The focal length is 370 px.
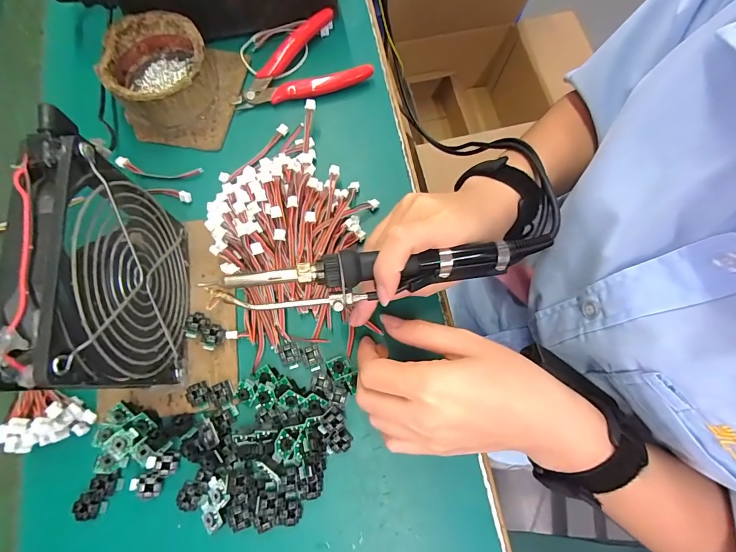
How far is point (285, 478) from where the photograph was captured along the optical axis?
23.8 centimetres

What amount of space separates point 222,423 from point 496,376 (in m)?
0.182

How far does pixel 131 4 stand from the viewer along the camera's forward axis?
302 mm

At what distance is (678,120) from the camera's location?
20.5 centimetres

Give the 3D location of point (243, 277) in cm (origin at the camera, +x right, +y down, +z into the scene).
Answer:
(-7.1, 0.1, 21.3)

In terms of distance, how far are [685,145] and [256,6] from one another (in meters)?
0.343

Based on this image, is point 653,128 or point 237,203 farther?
point 237,203

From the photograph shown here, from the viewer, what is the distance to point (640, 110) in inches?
9.05

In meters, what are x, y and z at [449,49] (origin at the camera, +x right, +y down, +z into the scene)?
(0.237, -0.657, 1.085)

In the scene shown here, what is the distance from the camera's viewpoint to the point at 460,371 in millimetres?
210

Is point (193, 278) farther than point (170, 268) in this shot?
Yes

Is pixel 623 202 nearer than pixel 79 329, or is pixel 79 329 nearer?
pixel 79 329

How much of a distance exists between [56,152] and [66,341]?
0.293ft

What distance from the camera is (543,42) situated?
3.544 ft

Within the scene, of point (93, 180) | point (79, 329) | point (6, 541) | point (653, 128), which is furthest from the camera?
point (6, 541)

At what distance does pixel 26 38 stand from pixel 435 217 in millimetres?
423

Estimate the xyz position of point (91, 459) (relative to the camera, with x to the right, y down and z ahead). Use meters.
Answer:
(-0.181, 0.120, 0.244)

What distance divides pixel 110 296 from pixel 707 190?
31.0cm

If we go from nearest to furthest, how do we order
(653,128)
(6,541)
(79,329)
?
(79,329), (653,128), (6,541)

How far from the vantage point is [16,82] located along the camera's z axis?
333 millimetres

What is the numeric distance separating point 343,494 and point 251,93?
1.071 ft

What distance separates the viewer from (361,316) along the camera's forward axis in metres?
0.246

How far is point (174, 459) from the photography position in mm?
248
